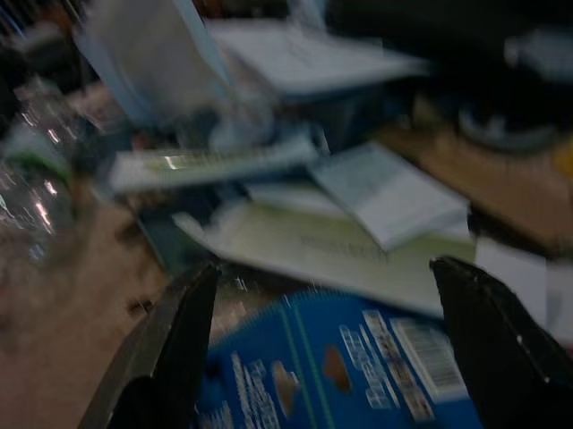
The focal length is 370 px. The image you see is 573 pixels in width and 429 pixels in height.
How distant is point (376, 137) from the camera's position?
270 millimetres

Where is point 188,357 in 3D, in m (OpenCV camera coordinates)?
(-0.022, 0.031, 0.078)

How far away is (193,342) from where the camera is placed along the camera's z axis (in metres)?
0.083

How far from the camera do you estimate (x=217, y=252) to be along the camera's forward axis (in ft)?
0.644

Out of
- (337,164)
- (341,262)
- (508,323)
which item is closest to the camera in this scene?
(508,323)

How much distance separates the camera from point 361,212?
0.207 meters

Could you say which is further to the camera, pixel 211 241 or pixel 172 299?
pixel 211 241

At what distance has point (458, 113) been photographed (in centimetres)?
26.4

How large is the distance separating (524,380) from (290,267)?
11.9 cm

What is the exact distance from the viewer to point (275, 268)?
0.181m

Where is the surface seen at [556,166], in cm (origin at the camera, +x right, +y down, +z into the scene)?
(15.6, -2.8, 21.3)

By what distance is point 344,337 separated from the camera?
0.146m

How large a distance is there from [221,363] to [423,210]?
0.132m

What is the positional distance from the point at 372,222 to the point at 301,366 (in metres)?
0.091

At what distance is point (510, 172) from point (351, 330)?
0.144 meters

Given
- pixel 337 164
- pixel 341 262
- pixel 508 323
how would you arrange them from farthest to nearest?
pixel 337 164, pixel 341 262, pixel 508 323

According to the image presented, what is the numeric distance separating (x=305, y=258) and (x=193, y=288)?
0.101 meters

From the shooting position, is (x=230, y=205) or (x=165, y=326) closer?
(x=165, y=326)

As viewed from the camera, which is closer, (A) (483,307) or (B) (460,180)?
(A) (483,307)

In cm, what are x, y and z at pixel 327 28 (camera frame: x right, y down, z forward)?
(3.0, -15.0, 29.3)

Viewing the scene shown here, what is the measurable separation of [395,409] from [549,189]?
0.152 metres

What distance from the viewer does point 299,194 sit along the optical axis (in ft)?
0.747

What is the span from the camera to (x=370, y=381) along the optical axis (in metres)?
0.133
